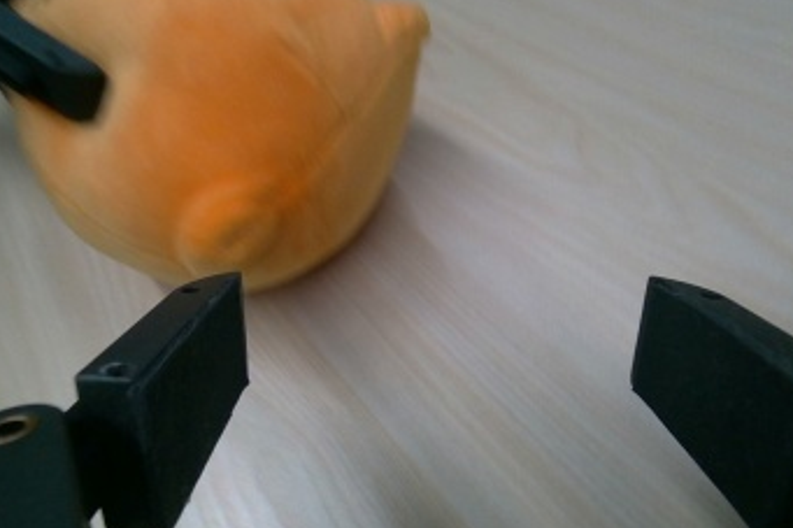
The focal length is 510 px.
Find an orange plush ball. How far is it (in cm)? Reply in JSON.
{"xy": [222, 173], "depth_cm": 13.7}
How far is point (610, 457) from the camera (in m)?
0.138
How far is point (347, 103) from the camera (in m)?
0.147
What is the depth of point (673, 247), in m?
0.176
